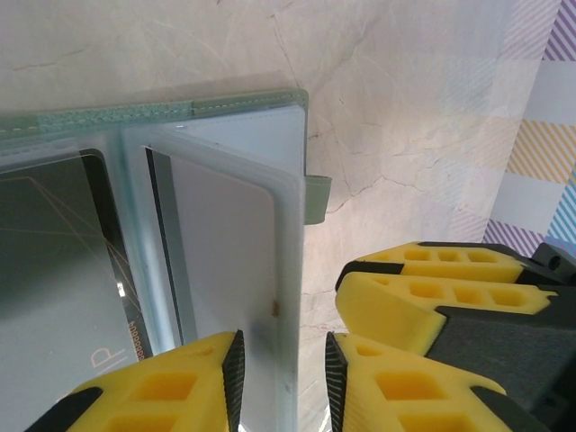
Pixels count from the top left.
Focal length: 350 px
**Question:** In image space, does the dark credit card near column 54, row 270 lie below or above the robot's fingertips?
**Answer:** Above

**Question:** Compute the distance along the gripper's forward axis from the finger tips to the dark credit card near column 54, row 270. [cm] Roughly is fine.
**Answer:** About 1 cm

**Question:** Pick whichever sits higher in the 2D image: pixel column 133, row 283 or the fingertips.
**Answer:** Pixel column 133, row 283

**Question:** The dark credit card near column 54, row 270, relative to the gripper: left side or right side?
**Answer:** Left

